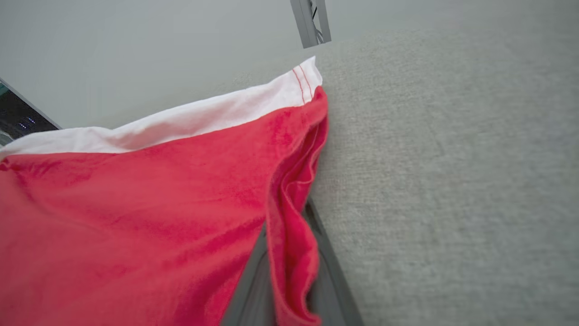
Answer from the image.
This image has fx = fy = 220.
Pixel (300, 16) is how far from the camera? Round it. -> From the viewpoint of this photo, pixel (300, 16) is 48cm away.
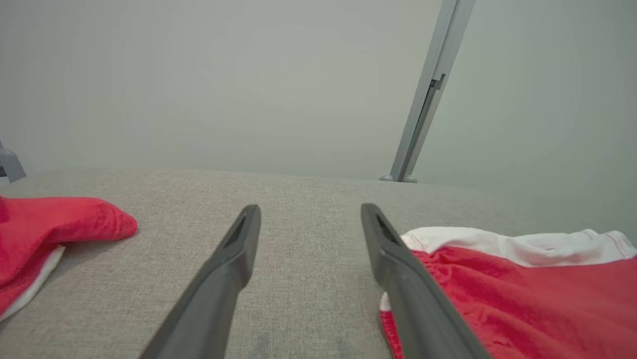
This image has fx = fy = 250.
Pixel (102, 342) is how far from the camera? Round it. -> From the viewpoint of this photo, pixel (102, 342) is 13cm away.
